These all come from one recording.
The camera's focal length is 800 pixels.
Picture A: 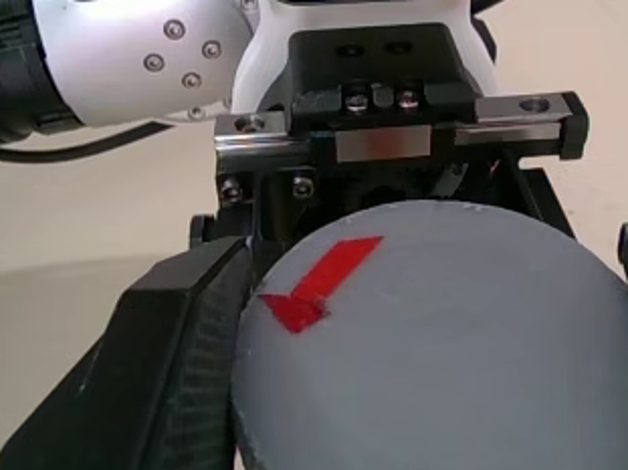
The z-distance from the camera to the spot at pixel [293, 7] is 16.2 cm.
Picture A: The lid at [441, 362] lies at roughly 8.7 cm from the camera.
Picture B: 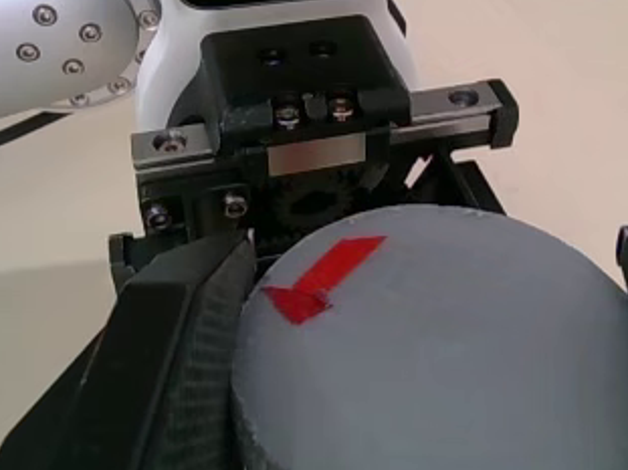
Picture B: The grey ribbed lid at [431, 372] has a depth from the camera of 8.5 cm.
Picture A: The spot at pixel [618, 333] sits 8.9 cm from the camera.
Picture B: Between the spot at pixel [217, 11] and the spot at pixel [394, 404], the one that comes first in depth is the spot at pixel [394, 404].
